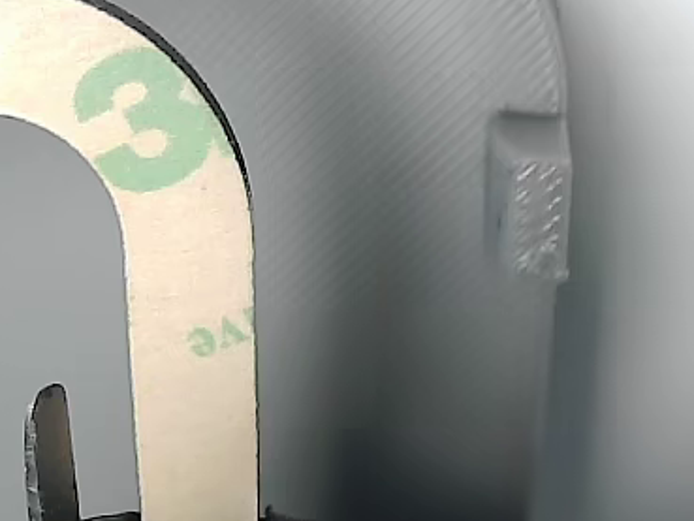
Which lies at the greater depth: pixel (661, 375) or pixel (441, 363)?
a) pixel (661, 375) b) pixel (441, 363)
a
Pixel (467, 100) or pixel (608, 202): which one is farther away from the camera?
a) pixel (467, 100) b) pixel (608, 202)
b
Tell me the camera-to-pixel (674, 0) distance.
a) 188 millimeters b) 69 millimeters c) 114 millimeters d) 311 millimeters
a
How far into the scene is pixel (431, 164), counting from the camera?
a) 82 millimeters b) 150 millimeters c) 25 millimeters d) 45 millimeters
b
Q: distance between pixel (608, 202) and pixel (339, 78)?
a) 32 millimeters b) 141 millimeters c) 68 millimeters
c
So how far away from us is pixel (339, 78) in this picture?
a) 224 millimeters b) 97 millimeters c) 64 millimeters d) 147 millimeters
d
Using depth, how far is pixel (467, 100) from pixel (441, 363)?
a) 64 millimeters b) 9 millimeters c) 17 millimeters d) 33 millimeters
d
